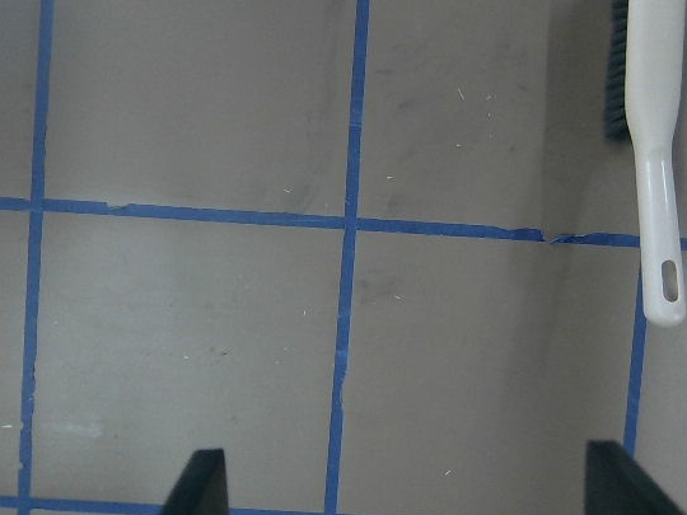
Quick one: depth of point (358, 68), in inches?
About 17.9 inches from the camera.
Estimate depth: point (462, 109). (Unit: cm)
It's roughly 45.8 centimeters from the lens.
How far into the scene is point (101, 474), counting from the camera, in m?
Maybe 0.479 meters.
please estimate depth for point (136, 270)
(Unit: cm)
Depth: 46.7 centimeters.
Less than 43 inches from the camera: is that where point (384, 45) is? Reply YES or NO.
YES.
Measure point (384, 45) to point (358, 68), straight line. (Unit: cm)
Approximately 2.7 centimeters.
